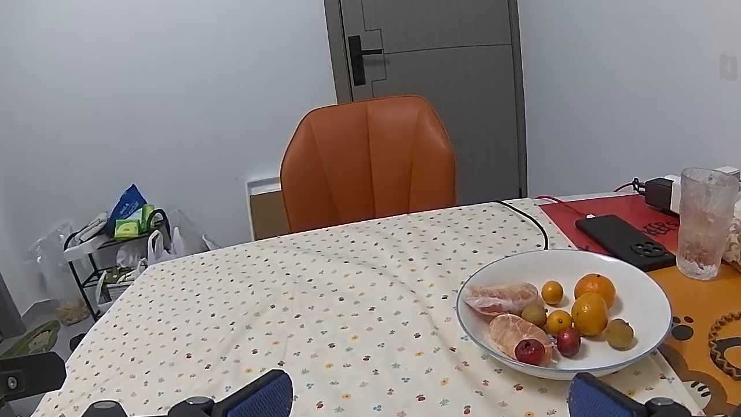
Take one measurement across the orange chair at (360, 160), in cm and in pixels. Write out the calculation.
Actual size ≈ 46.9 cm
Opposite edges: (279, 174), (453, 145)
Size in pixels = √((453 − 279)² + (174 − 145)²) = 176 px
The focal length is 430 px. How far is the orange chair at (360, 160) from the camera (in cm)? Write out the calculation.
Distance = focal length × actual size ÷ size in pixels = 430 × 46.9 ÷ 176 = 114.6 cm
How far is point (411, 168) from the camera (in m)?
1.15
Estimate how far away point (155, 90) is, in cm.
167.0
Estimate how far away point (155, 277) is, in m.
0.64
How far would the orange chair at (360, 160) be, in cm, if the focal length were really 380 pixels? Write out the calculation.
Distance = focal length × actual size ÷ size in pixels = 380 × 46.9 ÷ 176 = 101.3 cm
